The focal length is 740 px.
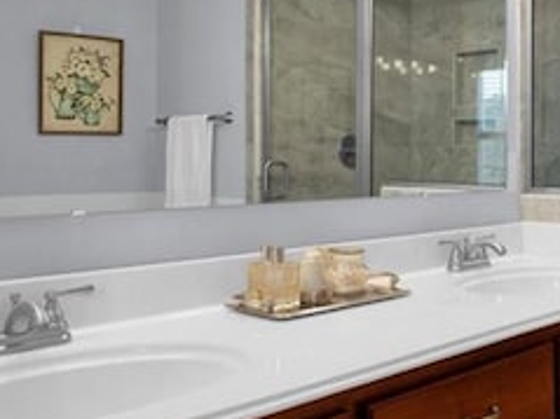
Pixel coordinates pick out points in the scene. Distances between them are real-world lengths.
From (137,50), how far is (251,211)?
415mm

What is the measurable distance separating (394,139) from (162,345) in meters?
0.95

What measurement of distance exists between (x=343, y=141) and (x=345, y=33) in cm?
27

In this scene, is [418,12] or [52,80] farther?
[418,12]

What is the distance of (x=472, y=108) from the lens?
2.19 metres

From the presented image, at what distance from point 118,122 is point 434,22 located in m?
1.04

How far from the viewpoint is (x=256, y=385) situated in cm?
98

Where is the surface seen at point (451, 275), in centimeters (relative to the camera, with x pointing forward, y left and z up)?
(187, -44, -17)

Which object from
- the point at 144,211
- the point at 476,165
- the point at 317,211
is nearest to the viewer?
the point at 144,211

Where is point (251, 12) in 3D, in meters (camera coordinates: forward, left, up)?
(1.62, 0.05, 0.43)

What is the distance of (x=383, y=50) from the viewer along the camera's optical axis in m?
1.93

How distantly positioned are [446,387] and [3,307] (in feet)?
2.38

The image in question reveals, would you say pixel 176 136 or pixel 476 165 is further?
pixel 476 165

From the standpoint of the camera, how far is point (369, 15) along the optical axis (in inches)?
74.0

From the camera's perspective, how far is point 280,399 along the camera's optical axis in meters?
0.95

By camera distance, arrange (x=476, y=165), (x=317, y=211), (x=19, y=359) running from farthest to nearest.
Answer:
1. (x=476, y=165)
2. (x=317, y=211)
3. (x=19, y=359)

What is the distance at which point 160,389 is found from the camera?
123cm

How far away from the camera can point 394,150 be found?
1.98 meters

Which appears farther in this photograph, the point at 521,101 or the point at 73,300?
the point at 521,101

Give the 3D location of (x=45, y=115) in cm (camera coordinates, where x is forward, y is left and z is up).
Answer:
(140, 39, 17)

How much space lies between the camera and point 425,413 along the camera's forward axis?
1.12m

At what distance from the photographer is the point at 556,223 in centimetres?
212

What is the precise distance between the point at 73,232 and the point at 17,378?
0.33 meters
